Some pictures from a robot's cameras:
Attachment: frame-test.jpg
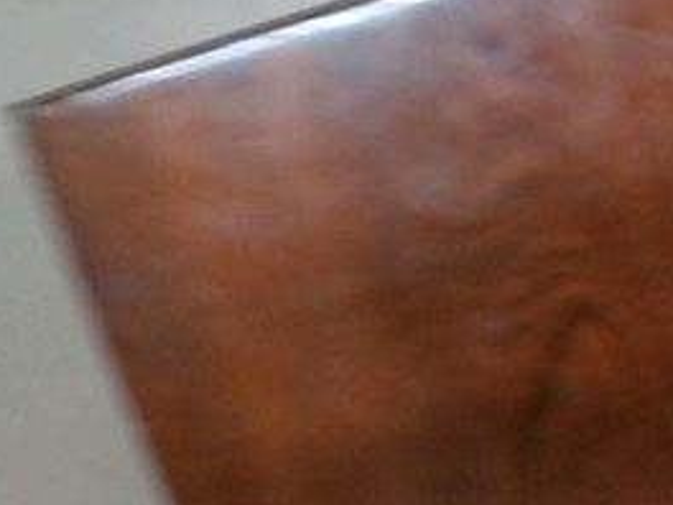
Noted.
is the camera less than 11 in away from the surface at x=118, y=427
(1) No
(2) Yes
1
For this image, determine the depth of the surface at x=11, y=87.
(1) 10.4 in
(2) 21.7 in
2
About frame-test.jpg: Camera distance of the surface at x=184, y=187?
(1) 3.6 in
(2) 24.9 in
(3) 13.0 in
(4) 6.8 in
3
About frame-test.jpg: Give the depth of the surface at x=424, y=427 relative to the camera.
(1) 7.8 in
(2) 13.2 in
2
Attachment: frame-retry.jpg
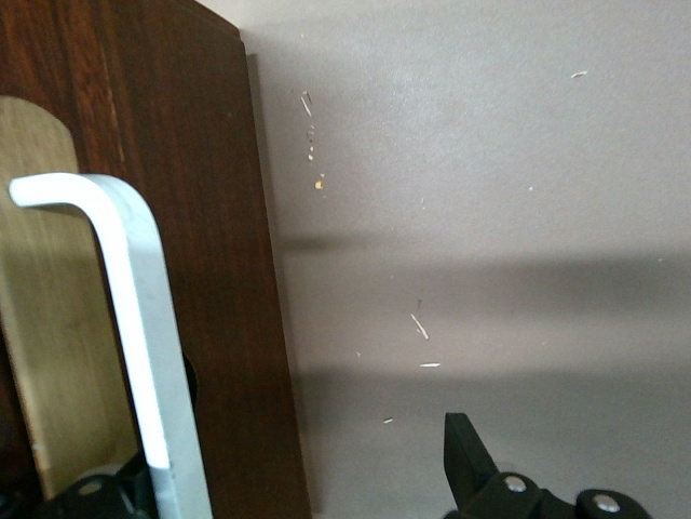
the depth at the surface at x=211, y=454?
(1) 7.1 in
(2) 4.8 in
1
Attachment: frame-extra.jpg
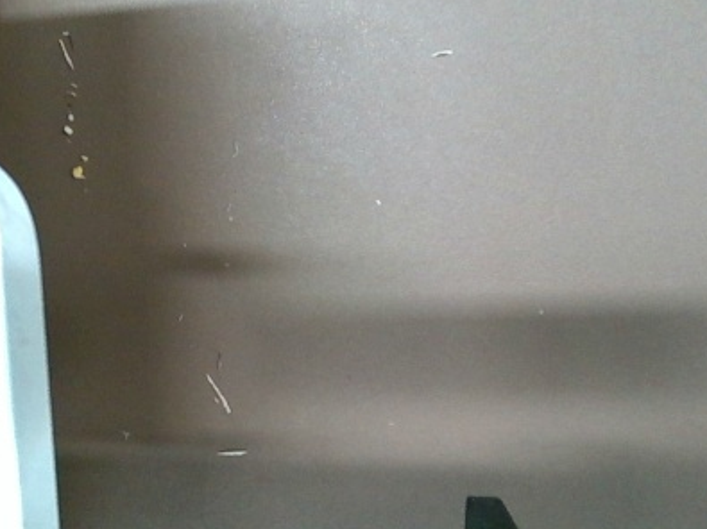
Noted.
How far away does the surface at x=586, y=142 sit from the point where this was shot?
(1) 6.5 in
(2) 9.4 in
2
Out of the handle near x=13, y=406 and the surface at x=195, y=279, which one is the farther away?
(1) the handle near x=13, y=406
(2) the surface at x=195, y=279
2
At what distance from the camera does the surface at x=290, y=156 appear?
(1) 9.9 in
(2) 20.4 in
1
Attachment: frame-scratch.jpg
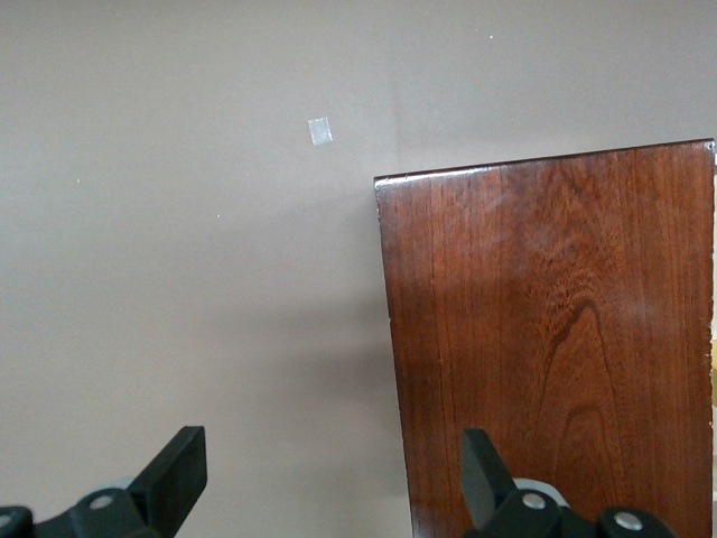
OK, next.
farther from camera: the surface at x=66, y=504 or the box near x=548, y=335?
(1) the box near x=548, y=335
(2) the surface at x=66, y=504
2
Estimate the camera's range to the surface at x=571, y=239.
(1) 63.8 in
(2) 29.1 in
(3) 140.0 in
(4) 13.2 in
4
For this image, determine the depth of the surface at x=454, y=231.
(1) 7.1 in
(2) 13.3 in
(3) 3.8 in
2
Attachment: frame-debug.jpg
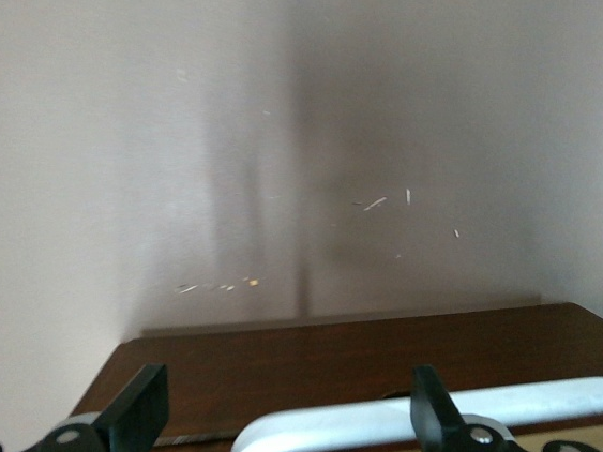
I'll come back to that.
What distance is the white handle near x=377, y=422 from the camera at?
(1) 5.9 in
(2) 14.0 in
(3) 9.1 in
1
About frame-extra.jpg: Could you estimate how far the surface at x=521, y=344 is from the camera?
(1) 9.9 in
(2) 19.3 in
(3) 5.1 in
1
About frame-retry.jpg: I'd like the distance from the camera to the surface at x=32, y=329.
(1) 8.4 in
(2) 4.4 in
2
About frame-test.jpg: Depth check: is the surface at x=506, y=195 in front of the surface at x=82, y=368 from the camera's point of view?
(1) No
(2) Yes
2
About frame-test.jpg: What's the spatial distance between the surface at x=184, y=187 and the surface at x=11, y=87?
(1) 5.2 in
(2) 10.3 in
2
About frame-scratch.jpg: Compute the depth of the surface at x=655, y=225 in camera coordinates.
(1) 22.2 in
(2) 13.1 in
2
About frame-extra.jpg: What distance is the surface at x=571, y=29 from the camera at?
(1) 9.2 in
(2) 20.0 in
1
